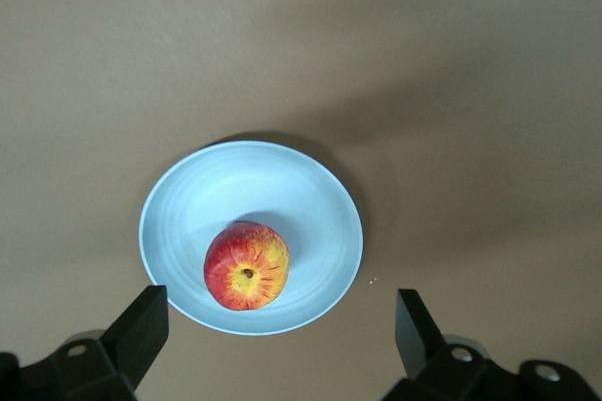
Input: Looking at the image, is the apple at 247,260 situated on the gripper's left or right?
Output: left
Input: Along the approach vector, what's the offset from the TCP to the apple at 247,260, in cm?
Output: 14.2 cm
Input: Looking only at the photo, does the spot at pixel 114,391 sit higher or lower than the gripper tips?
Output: lower
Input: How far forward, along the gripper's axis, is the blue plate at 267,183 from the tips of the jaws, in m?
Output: 0.188 m
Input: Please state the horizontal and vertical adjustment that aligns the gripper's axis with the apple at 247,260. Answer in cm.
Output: 3.7 cm to the left / 2.6 cm down
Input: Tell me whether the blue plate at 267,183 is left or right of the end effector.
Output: left
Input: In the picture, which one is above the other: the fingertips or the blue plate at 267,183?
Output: the blue plate at 267,183
